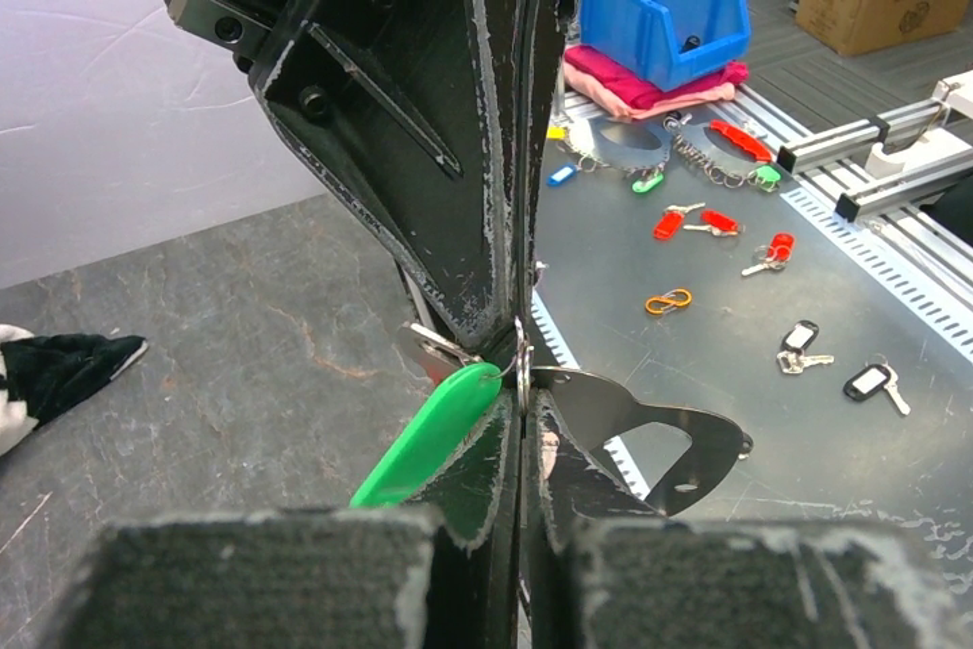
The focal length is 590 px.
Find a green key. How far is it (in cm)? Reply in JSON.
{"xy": [452, 411], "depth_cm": 13.2}
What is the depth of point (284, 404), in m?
0.579
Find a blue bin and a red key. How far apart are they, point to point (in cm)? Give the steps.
Blue bin: at (634, 30), depth ≈ 83.5 cm
Red key: at (670, 222), depth ≈ 70.2 cm
Difference across the image ≈ 30.1 cm
Depth difference = 83.5 − 70.2 = 13.3 cm
Straight-line distance = √(difference across the image² + depth difference²) = √(30.1² + 13.3²) = 32.9 cm
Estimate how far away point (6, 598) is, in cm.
47.4
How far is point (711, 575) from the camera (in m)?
0.031
